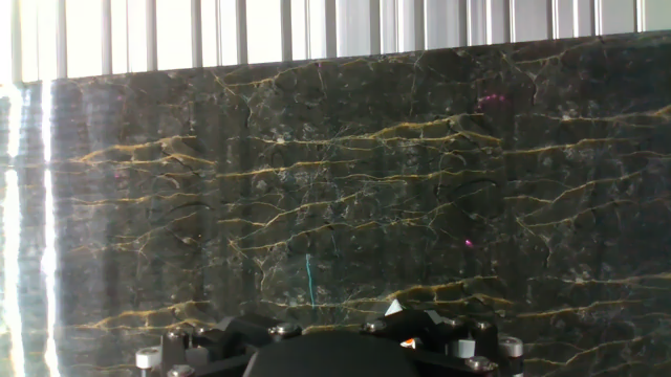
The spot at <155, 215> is 0 centimeters above the table.
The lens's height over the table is 43 centimeters.
